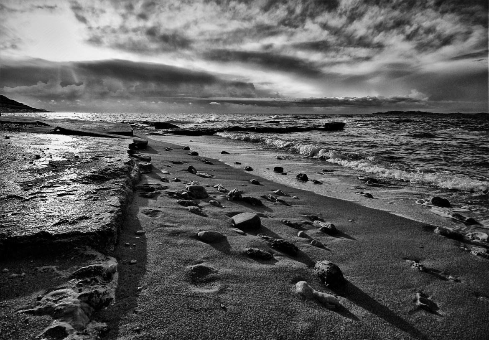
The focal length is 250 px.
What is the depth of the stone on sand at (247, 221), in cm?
285.2
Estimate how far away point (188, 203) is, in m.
3.318
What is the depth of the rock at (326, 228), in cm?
297.5
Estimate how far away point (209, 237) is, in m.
2.430
